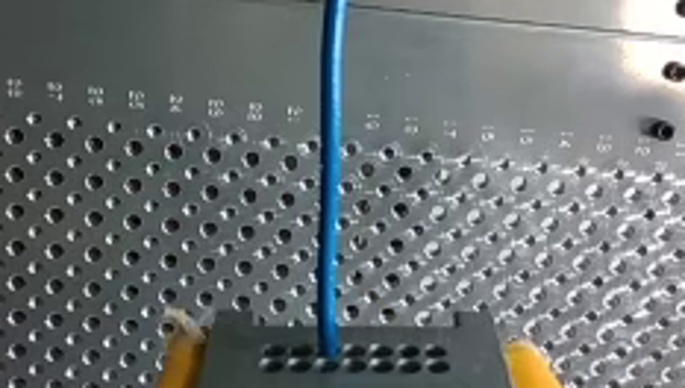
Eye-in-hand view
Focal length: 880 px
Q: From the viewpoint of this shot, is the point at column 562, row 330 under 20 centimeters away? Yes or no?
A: no
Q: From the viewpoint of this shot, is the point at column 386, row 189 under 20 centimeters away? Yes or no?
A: no
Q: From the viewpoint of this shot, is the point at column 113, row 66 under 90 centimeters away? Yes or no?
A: yes
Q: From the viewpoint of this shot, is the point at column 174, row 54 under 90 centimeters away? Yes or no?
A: yes
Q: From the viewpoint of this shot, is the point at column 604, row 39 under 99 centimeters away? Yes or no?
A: yes
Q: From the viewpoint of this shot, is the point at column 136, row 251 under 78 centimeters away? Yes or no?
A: yes
